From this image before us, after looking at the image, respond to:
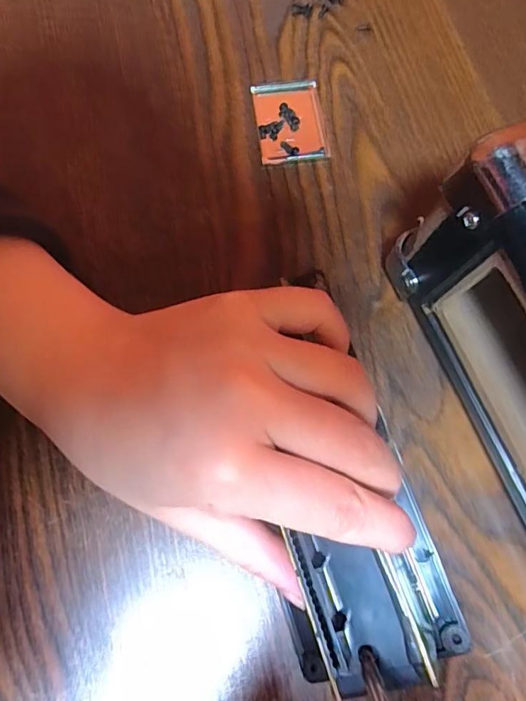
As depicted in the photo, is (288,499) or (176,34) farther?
(176,34)

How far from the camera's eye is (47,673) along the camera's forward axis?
0.657 feet

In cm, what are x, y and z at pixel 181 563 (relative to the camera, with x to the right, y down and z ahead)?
(-3.5, 9.0, 21.0)

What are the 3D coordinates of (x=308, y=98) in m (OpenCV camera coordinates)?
(0.026, -0.144, 0.262)

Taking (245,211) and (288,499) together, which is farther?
(245,211)

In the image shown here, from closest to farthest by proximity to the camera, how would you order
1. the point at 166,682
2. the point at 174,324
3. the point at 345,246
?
the point at 174,324 → the point at 166,682 → the point at 345,246

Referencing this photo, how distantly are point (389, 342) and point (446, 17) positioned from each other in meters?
0.211

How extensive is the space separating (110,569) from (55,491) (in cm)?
4.1

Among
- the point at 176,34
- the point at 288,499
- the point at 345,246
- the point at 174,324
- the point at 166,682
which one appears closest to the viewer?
the point at 288,499

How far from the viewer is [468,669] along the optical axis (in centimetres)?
20.9

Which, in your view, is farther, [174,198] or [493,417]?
[174,198]

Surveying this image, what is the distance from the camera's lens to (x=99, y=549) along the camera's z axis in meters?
0.211

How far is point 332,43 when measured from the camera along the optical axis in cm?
27.0

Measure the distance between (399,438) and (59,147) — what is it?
9.43 inches

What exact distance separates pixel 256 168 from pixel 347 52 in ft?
0.306

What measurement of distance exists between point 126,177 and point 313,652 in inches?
9.58

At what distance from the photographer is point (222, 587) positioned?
210 millimetres

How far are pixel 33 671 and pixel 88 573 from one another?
40 millimetres

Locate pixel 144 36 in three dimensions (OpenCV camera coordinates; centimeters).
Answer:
(-7.3, -19.3, 27.3)

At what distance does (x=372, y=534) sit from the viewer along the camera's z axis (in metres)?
0.148

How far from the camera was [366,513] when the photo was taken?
0.480ft

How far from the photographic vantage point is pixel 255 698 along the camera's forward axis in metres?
0.203

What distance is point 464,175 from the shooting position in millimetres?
155
